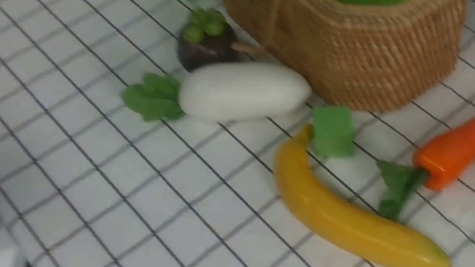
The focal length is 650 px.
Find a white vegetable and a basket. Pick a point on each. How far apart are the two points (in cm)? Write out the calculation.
White vegetable: at (231, 90), depth ≈ 62.5 cm
Basket: at (372, 53), depth ≈ 58.7 cm
Gap in the image plane ≈ 13.4 cm
Depth gap = 62.5 - 58.7 = 3.8 cm
Distance = √(gap in the image plane² + depth gap²) = √(13.4² + 3.8²) = 13.9 cm
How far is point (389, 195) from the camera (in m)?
0.587
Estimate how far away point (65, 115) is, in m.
0.669
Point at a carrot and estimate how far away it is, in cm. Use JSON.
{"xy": [452, 150], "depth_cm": 57.6}
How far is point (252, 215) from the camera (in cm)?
58.5
